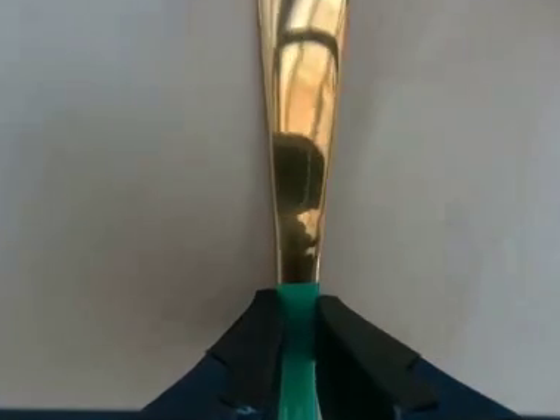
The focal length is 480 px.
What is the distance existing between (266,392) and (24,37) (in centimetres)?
7.8

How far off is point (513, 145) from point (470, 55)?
0.087ft

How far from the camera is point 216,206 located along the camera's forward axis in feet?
0.343

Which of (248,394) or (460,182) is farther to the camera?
(460,182)

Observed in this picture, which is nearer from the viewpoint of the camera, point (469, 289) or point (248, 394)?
point (248, 394)

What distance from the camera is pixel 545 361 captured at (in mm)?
144

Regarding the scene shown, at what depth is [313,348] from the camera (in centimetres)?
10.0

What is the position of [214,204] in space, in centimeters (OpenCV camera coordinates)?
(-1.4, -0.1, 10.4)

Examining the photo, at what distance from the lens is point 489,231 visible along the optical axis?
132 millimetres

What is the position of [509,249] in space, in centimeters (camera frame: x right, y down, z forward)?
(6.2, 1.1, 13.5)

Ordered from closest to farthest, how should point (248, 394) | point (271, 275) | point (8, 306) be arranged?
point (248, 394), point (8, 306), point (271, 275)

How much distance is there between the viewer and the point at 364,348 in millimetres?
77

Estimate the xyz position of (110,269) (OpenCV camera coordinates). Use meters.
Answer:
(-0.036, 0.013, 0.097)

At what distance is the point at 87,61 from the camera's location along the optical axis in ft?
0.305

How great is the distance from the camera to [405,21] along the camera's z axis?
4.64 inches

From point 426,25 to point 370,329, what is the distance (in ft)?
0.248

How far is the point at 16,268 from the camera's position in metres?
0.090

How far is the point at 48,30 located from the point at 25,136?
21mm

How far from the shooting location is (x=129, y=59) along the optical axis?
9.6 centimetres

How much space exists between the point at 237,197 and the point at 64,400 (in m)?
0.057

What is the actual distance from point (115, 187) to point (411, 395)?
6.8cm

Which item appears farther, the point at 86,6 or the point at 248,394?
the point at 86,6

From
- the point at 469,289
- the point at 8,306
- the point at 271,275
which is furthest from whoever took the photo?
the point at 469,289
